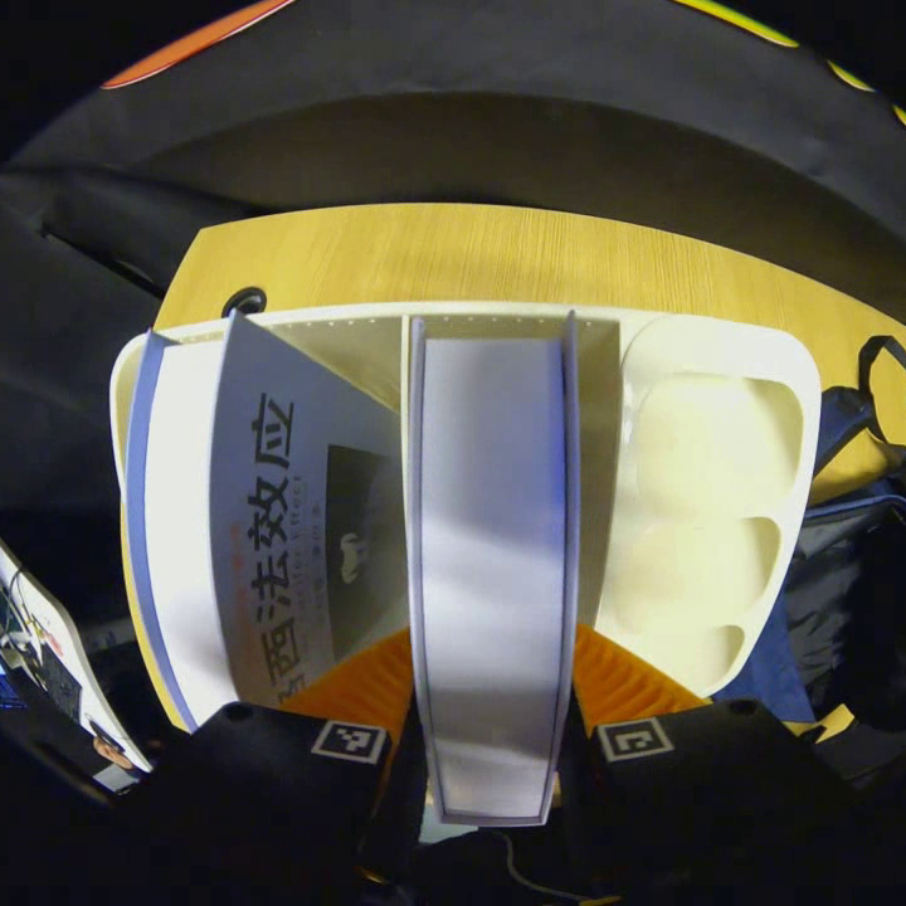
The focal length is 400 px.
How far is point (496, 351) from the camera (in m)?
0.09
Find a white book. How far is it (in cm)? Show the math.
Position in the image: (488, 404)
Opposite edges: (409, 572), (575, 570)
Size in the image = sqrt((575 - 409)^2 + (572 - 570)^2) = 166 px
True size: about 4.0 cm
Distance from the camera = focal length * true size / size in the image = 400 * 4.0 / 166 = 9.6 cm
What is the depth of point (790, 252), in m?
0.28
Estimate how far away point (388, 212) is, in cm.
32.4
